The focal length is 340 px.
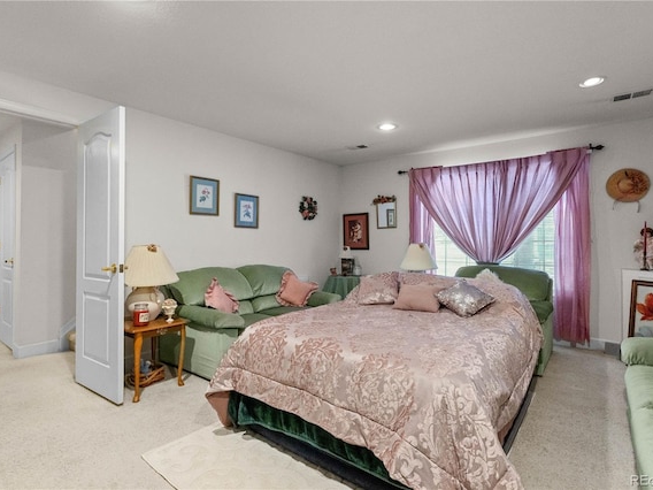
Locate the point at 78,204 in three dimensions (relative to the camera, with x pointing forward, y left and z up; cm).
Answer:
(298, 209, 34)

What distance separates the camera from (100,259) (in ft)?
8.96

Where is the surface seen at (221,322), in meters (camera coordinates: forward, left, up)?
(2.91, 0.87, -0.65)

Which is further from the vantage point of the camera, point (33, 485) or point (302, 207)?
point (302, 207)

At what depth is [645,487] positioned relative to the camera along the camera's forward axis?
1.21 metres

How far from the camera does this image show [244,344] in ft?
7.41

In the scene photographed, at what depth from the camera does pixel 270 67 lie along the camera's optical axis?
2.53m

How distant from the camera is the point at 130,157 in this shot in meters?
3.37

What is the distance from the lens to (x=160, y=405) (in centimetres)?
260

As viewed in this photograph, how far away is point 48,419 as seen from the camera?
7.84 ft

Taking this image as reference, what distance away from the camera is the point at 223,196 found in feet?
13.7

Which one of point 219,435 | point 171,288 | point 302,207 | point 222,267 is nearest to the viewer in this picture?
point 219,435

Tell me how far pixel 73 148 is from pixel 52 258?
1.24m

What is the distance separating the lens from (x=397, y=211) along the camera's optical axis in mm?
5152

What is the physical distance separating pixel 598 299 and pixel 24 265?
20.2 ft

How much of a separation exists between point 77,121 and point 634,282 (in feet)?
17.7

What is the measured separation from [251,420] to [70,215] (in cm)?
328

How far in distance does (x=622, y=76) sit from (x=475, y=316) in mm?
2142

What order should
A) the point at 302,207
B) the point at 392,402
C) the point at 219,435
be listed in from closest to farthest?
the point at 392,402
the point at 219,435
the point at 302,207

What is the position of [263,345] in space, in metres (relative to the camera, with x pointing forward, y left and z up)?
(2.15, 0.39, -0.63)

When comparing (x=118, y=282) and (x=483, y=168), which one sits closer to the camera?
(x=118, y=282)

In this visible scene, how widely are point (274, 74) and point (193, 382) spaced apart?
2653mm

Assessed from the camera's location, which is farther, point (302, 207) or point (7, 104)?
point (302, 207)
